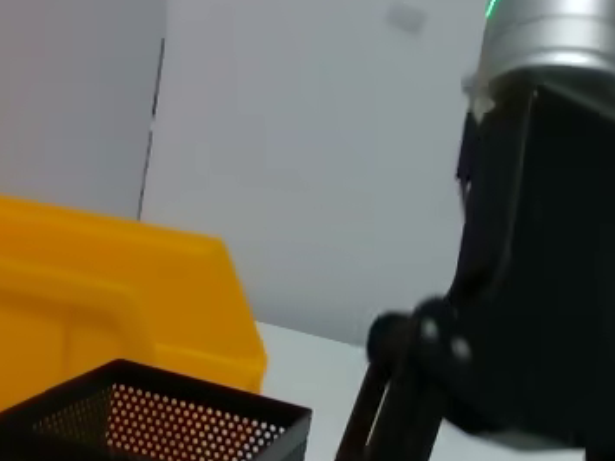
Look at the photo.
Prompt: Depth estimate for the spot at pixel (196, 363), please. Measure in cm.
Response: 54.8cm.

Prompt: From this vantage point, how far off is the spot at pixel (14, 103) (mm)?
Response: 725mm.

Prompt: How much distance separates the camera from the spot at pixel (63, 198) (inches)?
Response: 31.7in.

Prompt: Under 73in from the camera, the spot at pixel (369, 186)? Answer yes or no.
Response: Yes.

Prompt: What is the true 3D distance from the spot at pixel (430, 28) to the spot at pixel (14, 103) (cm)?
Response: 33.5cm.

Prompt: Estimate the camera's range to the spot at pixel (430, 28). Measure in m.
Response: 0.861m.

